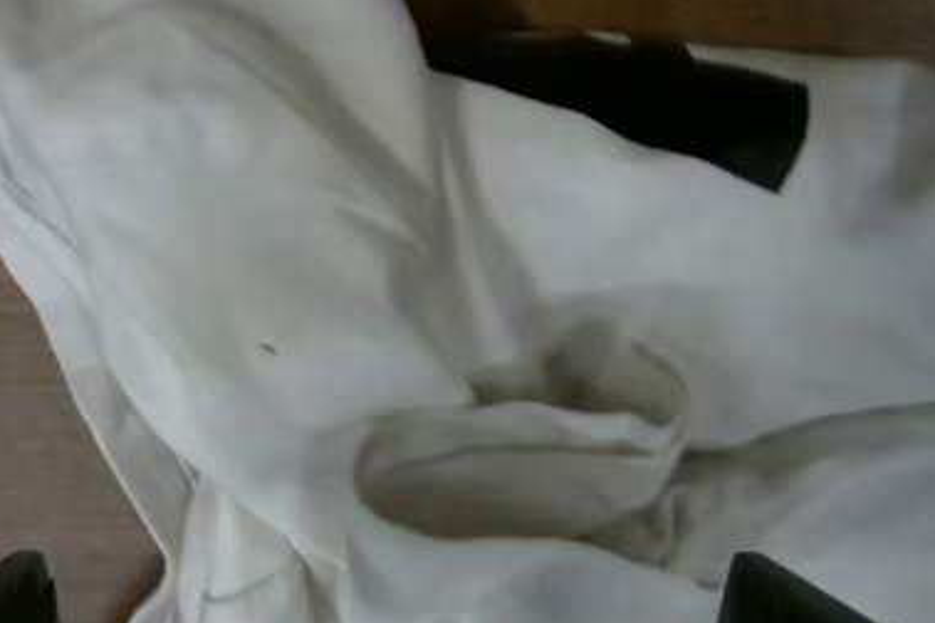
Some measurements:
What distance lies between the white fabric near (456, 339) and the tips of the gripper?
Answer: 4.0 centimetres
